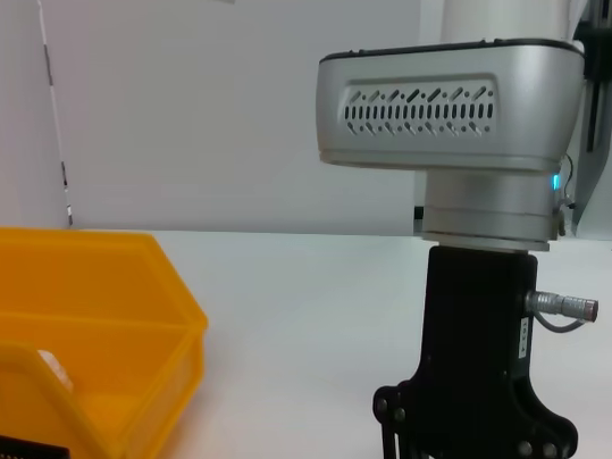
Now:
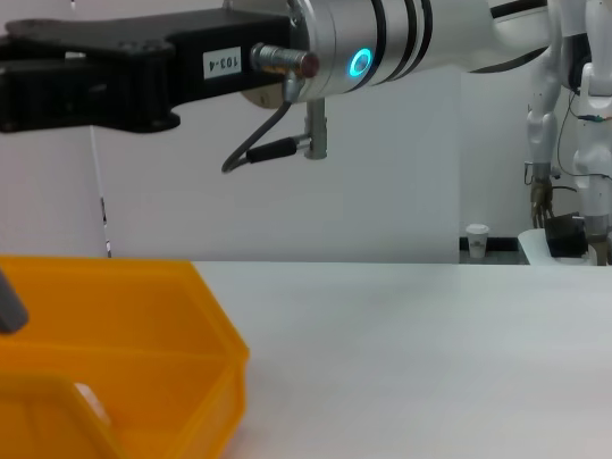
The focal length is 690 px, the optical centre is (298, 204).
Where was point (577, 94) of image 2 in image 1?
hidden
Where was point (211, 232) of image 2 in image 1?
[173, 202]
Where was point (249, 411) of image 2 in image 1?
[206, 377]
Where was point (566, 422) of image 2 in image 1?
hidden
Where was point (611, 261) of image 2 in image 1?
[562, 232]
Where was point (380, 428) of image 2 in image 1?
[330, 393]
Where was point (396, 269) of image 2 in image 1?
[353, 241]
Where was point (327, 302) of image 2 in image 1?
[285, 273]
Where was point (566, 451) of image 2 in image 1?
hidden
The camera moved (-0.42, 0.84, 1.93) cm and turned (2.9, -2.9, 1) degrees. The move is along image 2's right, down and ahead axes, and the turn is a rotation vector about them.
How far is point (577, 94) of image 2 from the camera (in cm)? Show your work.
In image 1: hidden, so can't triangulate
Depth by eye ≈ 183.8 cm
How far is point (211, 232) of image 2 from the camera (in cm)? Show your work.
In image 1: (173, 202)
Lens distortion: small
Corrected for the turn = (173, 202) rotated by (-2.9, 2.9, -1) degrees = (209, 239)
Parallax in y = 239 − 232 = 7 px, too small to triangulate
Depth by eye ≈ 78.2 cm
